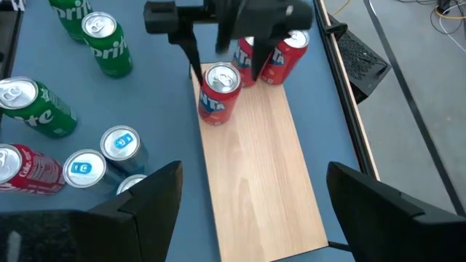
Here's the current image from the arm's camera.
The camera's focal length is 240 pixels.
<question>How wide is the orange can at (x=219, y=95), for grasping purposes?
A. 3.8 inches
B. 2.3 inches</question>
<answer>B. 2.3 inches</answer>
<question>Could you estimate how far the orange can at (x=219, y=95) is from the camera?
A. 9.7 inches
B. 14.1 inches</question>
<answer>B. 14.1 inches</answer>
